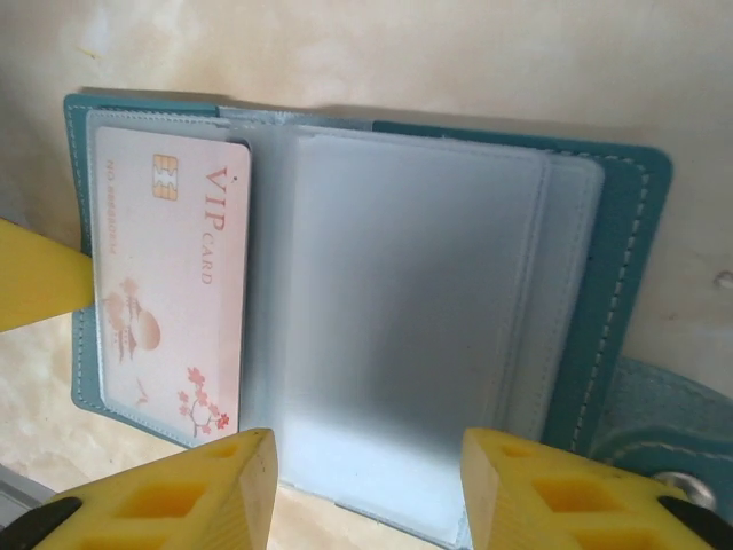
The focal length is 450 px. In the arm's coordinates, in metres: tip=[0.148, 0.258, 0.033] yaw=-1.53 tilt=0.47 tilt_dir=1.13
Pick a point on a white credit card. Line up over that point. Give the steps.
White credit card: at (168, 194)
Going straight down, the gripper lands at: (402, 405)
Offset right in the image ≈ -0.068 m
Offset up in the image ≈ 0.050 m
Image right, in the arm's axes = (cos(yaw), sin(yaw)) = (cos(-1.53), sin(-1.53)) = (0.041, -0.999)
Image up, in the arm's axes = (-sin(yaw), cos(yaw)) = (0.999, 0.041)
Move = offset right × image right + offset up × image up = -0.068 × (0.041, -0.999) + 0.050 × (0.999, 0.041) = (0.047, 0.070) m
Goal = tip + move = (0.148, 0.258) + (0.047, 0.070) = (0.195, 0.328) m
Length of the move = √(0.047² + 0.070²) = 0.084 m
Lined up to begin with (within 0.02 m)? 0.084 ≥ 0.02, so no
